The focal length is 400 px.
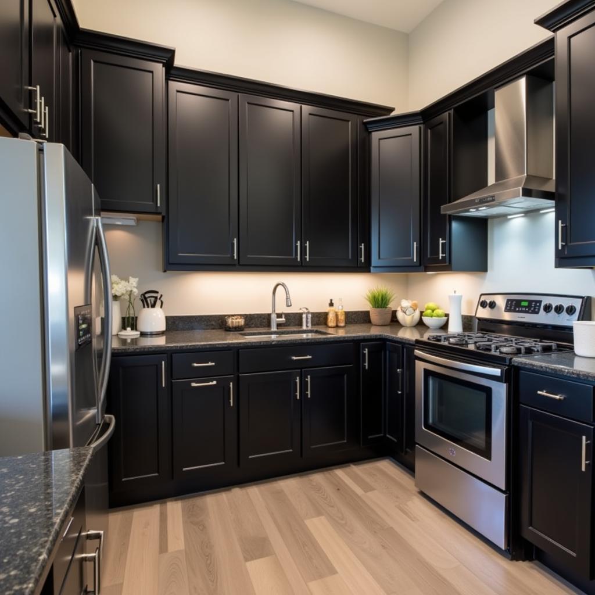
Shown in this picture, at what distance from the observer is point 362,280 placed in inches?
142

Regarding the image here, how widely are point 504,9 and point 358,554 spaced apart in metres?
3.54

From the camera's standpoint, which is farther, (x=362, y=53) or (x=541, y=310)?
(x=362, y=53)

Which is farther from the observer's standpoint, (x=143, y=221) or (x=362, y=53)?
(x=362, y=53)

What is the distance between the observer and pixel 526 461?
1836mm

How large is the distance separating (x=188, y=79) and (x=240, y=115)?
398 mm

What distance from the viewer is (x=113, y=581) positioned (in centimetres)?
174

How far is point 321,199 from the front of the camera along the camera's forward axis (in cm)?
310

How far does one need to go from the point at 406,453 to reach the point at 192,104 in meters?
2.78

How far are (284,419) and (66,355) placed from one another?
5.35 feet

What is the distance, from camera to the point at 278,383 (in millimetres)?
2648

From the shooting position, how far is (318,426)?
276cm

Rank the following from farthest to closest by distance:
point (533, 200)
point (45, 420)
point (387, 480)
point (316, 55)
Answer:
point (316, 55), point (387, 480), point (533, 200), point (45, 420)

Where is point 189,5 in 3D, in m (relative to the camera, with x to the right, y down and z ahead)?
(-0.81, -2.20, 3.00)

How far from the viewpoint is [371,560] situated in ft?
6.17

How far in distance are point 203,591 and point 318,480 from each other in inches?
43.7

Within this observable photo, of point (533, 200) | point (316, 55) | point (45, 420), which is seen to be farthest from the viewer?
point (316, 55)

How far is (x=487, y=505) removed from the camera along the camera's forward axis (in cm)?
198

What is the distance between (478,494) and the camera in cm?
204

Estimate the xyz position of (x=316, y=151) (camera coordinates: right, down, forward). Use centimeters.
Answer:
(15, -112, 306)

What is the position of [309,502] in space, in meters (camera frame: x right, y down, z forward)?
(0.07, 1.23, 2.38)

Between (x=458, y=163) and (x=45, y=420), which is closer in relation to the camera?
(x=45, y=420)

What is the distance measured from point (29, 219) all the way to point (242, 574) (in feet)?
5.57
